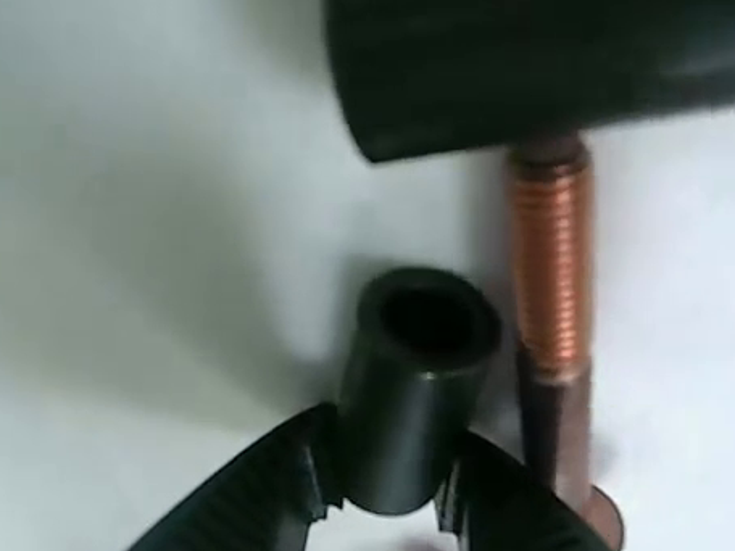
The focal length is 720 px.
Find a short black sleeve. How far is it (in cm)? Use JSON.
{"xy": [411, 389], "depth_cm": 9.7}
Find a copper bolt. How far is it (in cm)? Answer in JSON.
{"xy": [550, 265], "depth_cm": 8.8}
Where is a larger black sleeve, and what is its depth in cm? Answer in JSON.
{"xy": [547, 42], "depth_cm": 6.6}
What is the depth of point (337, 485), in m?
0.122
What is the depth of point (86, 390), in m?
0.128
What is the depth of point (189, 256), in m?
0.104
